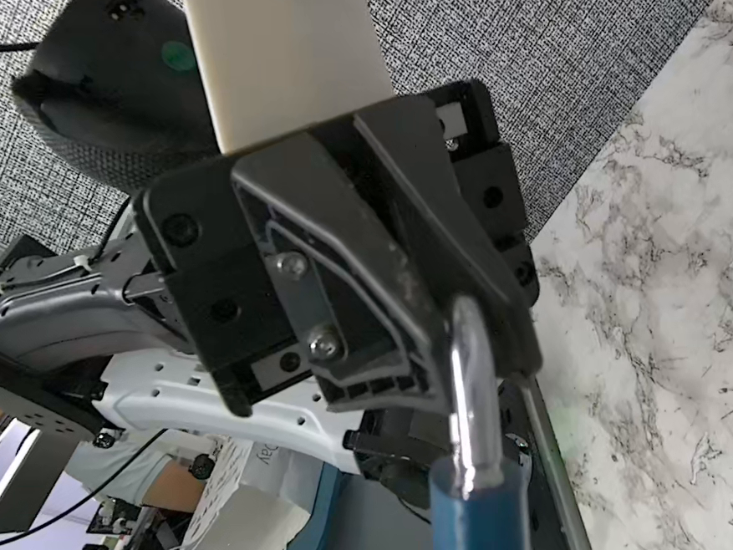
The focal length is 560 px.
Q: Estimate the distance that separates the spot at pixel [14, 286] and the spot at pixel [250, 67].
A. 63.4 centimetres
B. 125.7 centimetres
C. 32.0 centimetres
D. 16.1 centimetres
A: C.
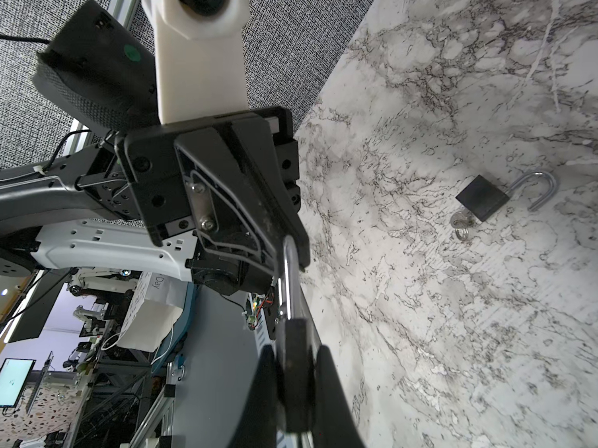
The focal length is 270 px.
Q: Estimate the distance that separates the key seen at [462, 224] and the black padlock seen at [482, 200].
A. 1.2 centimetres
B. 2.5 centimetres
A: B.
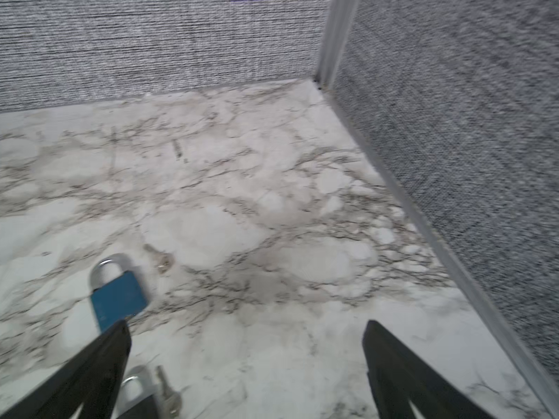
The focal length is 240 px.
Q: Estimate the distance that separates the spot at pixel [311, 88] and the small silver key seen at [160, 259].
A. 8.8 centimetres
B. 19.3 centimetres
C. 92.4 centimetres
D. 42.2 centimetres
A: D.
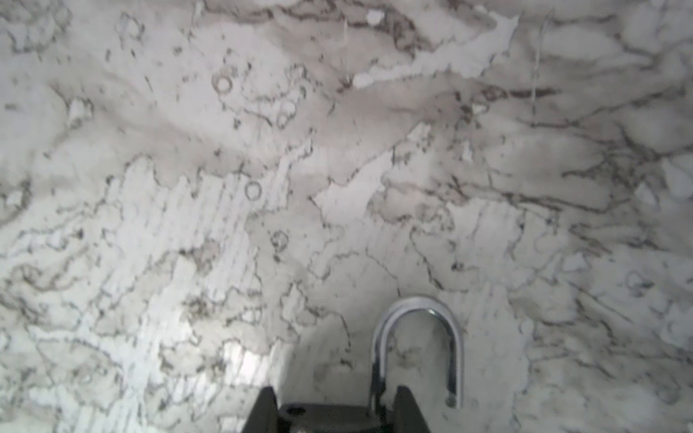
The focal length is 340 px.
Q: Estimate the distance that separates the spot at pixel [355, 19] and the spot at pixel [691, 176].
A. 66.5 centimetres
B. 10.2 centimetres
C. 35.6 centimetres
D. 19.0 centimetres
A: B.
